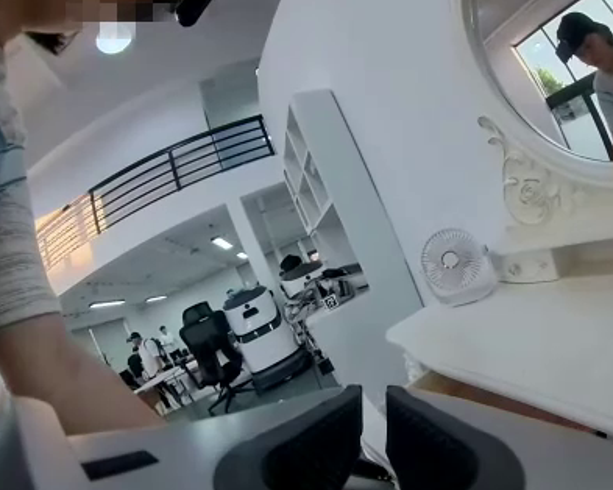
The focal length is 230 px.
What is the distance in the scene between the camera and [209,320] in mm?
2334

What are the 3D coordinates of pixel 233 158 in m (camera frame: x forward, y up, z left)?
(3.692, 1.338, 1.165)

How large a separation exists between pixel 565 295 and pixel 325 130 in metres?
1.27

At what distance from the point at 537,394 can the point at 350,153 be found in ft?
4.18

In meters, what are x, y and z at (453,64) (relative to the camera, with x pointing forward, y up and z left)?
(0.471, 0.496, -0.351)

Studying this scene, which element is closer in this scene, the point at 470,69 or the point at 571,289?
the point at 571,289

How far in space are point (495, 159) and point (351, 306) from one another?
0.92m

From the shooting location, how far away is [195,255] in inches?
182.51

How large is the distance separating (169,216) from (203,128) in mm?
1584

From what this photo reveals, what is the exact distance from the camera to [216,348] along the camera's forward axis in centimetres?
230.3

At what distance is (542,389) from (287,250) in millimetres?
4545

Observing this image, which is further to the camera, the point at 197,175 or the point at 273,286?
the point at 197,175

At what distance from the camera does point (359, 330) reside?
1.15 meters

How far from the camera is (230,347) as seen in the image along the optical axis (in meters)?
2.42

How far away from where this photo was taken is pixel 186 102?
155.51 inches

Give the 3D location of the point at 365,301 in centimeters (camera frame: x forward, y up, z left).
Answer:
(116.2, -29.4, -29.9)

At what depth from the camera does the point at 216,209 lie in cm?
354.1

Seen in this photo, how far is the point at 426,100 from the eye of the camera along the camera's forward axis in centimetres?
62.8

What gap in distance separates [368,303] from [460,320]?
77.1cm

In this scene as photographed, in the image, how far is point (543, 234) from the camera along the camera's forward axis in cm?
34.6

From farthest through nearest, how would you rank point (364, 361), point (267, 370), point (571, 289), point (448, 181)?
point (267, 370)
point (364, 361)
point (448, 181)
point (571, 289)

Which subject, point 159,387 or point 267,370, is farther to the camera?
point 159,387

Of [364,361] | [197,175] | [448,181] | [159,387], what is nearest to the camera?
[448,181]
